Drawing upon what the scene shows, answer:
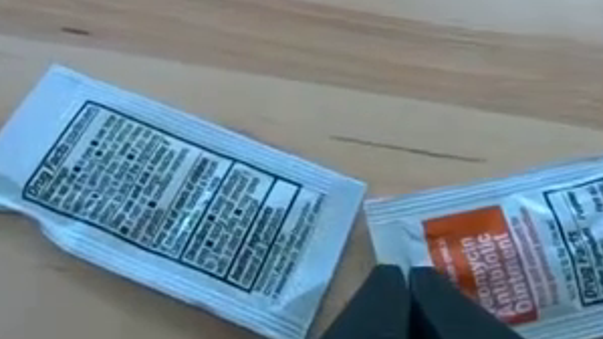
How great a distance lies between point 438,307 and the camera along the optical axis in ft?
0.28

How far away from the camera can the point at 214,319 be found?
0.303 feet

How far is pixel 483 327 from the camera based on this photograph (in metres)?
0.08

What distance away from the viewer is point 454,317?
8.2cm

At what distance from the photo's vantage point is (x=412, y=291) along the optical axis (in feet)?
0.30

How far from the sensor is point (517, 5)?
0.375 feet

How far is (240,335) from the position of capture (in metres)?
0.09

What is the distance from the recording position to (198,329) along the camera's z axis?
0.300ft
